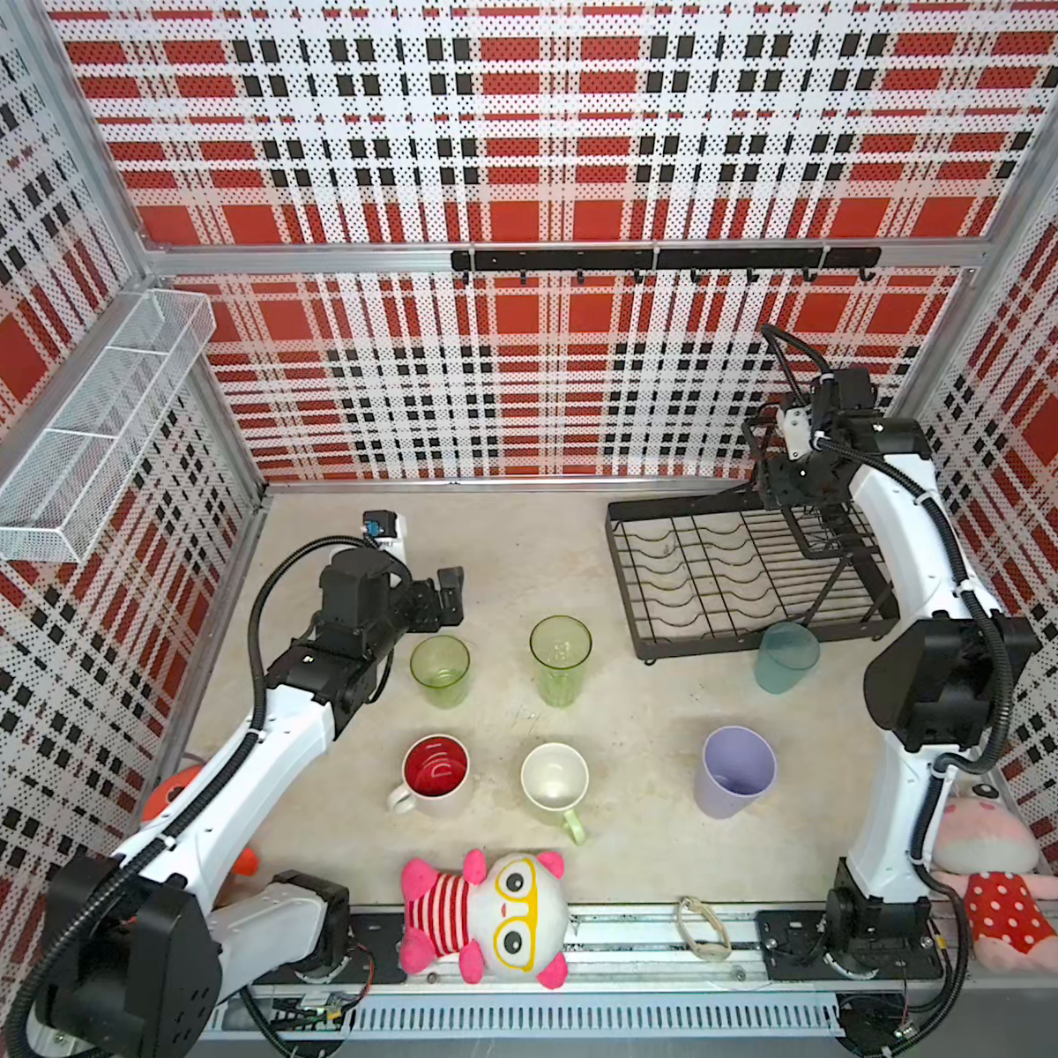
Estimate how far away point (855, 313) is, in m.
1.011
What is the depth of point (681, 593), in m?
1.054
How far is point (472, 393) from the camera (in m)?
1.139
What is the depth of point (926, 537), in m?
0.572
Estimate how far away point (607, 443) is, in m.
1.244
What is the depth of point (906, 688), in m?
0.544
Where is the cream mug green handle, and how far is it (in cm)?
(555, 778), 87.1 cm
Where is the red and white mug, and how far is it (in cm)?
(435, 766), 86.6 cm
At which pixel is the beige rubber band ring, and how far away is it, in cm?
(721, 951), 73.0 cm
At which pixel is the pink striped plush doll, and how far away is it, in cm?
(509, 915), 70.0 cm
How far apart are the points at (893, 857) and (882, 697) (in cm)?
16.9
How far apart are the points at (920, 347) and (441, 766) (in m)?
0.988
